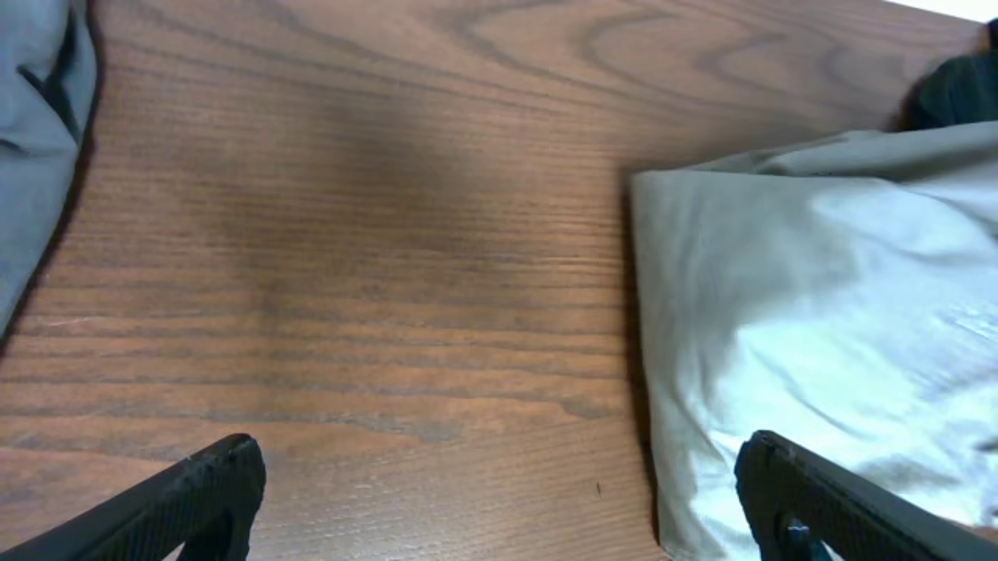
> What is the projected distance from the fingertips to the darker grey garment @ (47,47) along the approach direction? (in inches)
6.7 inches
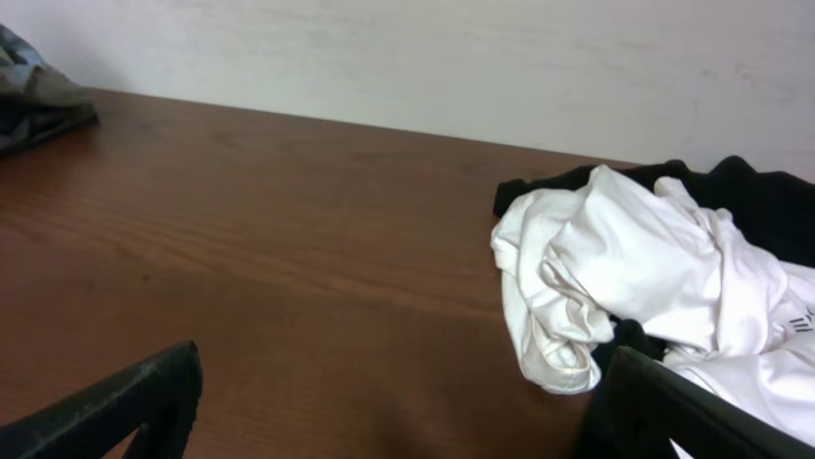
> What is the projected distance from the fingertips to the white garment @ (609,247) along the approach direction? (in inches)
7.0 inches
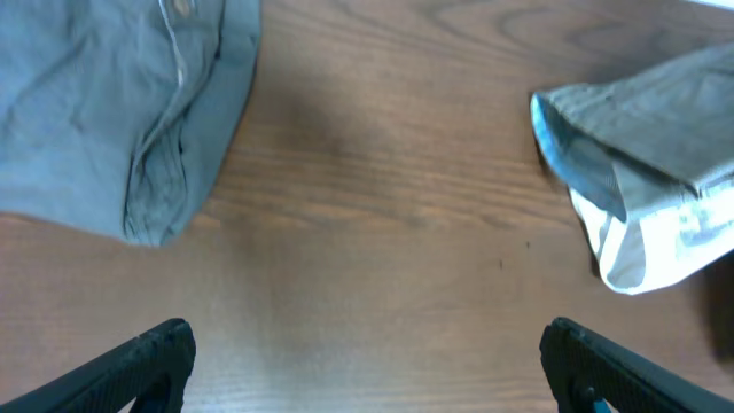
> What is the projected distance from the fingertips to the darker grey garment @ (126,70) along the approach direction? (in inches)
8.7 inches
